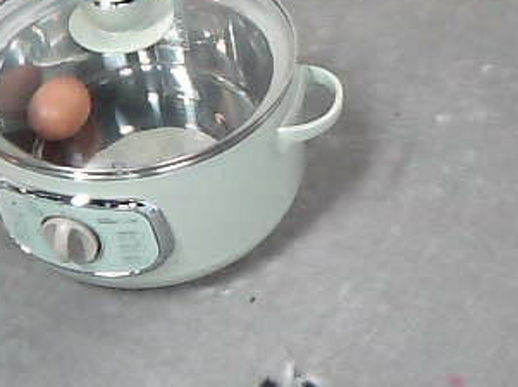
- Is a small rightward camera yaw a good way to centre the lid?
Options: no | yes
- no
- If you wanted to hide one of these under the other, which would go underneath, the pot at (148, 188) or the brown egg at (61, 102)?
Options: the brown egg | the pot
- the brown egg
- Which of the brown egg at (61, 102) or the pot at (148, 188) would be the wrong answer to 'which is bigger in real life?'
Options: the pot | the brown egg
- the brown egg
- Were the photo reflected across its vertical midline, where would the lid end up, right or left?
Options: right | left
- right
